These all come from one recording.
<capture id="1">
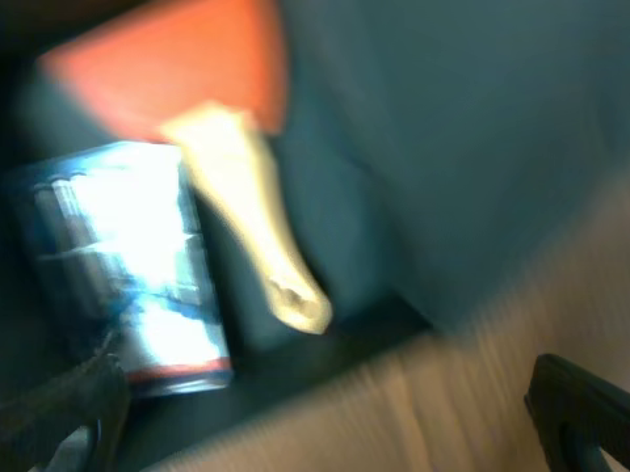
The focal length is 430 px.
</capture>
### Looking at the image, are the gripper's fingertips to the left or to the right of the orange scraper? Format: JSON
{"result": "right"}

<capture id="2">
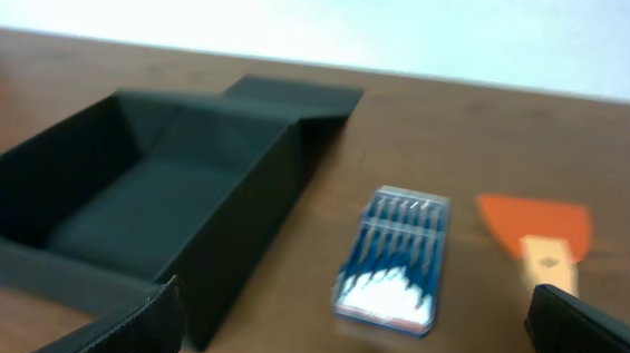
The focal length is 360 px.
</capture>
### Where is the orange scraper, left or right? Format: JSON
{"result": "right"}

